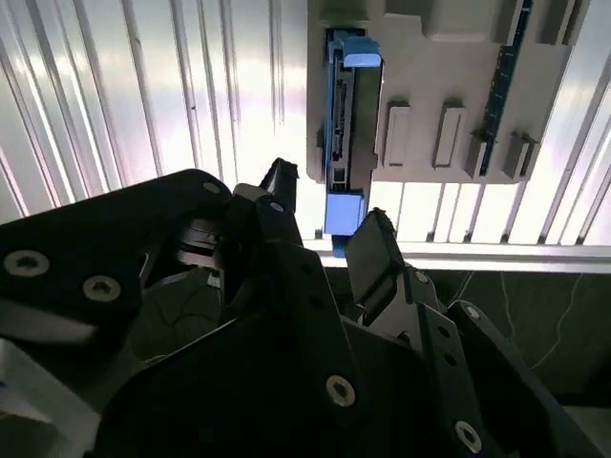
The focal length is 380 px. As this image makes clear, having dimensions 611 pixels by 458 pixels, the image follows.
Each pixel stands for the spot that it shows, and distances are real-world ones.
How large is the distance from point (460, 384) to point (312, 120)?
294 millimetres

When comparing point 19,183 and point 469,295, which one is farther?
point 469,295

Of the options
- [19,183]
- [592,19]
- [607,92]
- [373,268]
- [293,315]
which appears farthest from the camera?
[19,183]

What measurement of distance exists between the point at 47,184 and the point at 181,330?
4.319ft

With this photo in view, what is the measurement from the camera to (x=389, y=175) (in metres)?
0.360

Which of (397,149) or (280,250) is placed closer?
(280,250)

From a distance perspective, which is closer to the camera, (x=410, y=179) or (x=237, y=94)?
(x=237, y=94)

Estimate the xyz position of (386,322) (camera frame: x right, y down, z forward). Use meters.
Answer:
(0.024, 0.028, 0.110)

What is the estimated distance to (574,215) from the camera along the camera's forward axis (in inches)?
15.16

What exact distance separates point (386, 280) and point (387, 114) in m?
0.239

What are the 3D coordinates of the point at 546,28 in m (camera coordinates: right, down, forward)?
(0.187, -0.154, 0.288)

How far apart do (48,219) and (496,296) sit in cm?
154.2

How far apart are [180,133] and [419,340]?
0.325 m

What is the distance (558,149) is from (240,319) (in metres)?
0.381

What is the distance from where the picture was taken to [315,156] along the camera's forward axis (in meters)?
0.357

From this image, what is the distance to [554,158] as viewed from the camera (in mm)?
355

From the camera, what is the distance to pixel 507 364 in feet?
0.316

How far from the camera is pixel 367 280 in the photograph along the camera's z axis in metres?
0.131

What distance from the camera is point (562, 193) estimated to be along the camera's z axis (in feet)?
1.226

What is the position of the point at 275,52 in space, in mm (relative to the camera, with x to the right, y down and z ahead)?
(-24, -148, 318)

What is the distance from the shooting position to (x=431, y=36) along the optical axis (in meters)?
0.180

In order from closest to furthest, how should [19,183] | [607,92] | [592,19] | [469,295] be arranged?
[592,19] → [607,92] → [19,183] → [469,295]

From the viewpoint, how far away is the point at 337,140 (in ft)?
0.642
